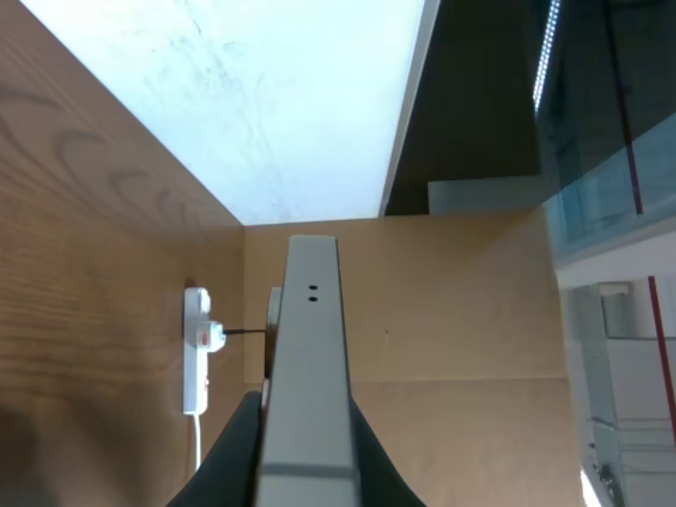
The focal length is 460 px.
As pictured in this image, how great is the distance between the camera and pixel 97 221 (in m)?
0.487

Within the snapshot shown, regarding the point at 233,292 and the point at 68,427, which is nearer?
the point at 68,427

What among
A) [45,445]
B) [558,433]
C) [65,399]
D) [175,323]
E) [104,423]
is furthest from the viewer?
[558,433]

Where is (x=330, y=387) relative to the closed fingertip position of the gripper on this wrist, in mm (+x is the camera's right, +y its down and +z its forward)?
(8, -10, -15)

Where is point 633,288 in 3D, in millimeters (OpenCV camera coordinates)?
(1833, 217, 3011)

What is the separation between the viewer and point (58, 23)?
15.93 inches

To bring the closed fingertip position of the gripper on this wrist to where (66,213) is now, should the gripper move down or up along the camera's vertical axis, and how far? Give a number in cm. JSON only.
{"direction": "up", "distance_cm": 7.3}

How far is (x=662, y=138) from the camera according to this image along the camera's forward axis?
9.360ft

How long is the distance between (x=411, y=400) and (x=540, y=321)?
0.352 m

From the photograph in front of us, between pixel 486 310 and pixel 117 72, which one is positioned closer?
pixel 117 72

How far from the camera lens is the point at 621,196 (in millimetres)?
3048

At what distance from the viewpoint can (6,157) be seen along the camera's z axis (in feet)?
1.140

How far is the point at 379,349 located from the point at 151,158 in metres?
0.718

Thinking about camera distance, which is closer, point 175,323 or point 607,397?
point 175,323

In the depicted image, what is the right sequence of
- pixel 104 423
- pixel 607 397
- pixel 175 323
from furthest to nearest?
pixel 607 397 → pixel 175 323 → pixel 104 423

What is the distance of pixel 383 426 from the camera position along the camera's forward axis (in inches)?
43.10

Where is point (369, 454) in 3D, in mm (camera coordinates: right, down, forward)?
(5, 30, 69)

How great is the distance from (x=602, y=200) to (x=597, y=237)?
0.573 metres

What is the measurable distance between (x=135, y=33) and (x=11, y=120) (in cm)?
14.6

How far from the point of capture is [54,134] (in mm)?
412

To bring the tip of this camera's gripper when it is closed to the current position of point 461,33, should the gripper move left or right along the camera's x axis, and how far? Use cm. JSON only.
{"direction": "right", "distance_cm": 18.9}

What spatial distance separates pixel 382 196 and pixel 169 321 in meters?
0.539

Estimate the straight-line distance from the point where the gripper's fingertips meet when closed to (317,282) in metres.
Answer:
0.030

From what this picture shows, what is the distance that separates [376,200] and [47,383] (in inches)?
30.95

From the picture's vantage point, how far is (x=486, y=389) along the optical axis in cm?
109.6

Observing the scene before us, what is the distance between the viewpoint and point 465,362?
3.645 ft

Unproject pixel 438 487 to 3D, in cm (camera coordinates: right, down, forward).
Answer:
(22.6, 53.5, 106.0)
